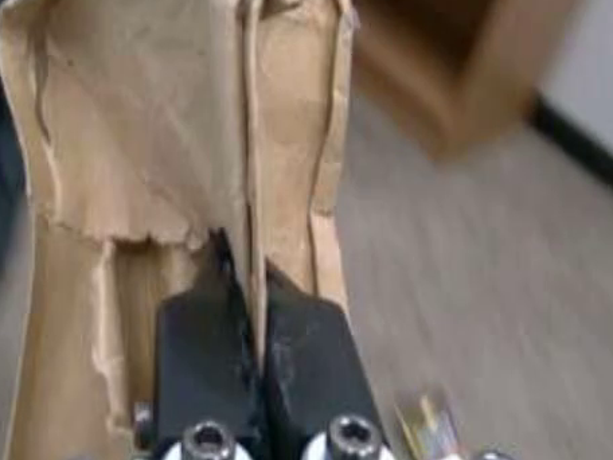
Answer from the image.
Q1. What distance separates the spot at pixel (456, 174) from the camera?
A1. I'd estimate 45.6 inches.

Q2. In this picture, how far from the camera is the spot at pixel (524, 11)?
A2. Estimated at 47.3 inches.

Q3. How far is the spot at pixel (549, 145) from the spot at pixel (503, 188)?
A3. About 8.4 inches apart.

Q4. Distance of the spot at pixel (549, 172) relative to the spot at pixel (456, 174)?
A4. Roughly 8.2 inches in a straight line.

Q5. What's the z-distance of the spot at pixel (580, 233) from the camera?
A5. 46.1 inches.

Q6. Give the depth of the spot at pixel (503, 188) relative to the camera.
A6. The depth is 46.4 inches.

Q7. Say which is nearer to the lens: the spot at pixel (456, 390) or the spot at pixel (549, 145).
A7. Closer: the spot at pixel (456, 390)

